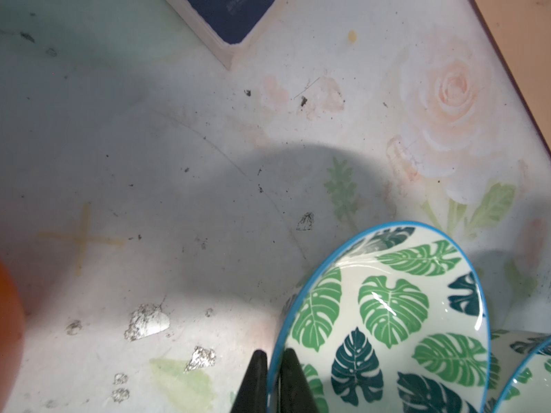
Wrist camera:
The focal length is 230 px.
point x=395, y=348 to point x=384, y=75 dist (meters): 0.156
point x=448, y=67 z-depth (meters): 0.160
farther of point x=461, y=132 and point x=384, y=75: point x=461, y=132
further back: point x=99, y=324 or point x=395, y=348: point x=395, y=348
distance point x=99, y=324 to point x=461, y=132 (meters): 0.249
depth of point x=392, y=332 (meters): 0.138
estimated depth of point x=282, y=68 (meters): 0.126
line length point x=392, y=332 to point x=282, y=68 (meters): 0.156
